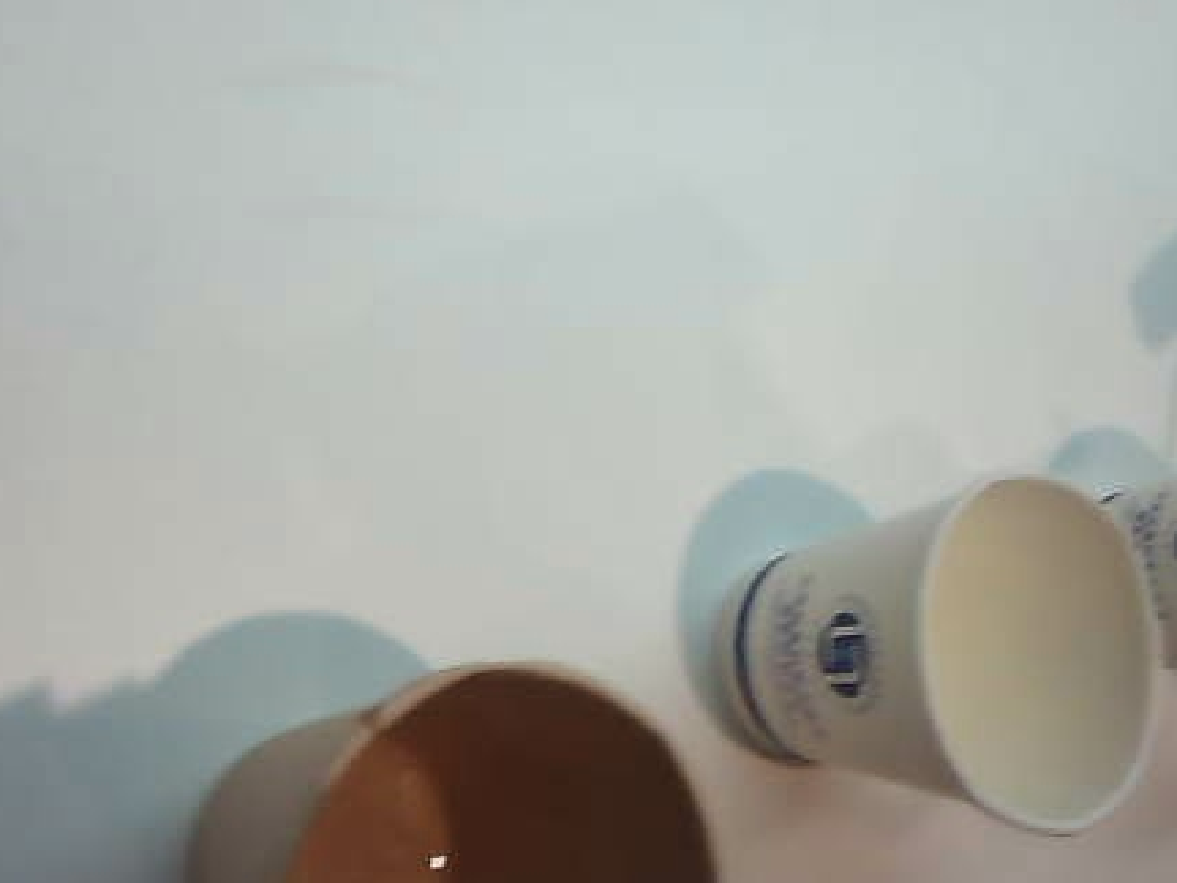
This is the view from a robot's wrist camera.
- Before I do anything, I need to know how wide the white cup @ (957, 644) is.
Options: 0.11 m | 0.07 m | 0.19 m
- 0.07 m
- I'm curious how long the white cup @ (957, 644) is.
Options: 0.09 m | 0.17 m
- 0.09 m
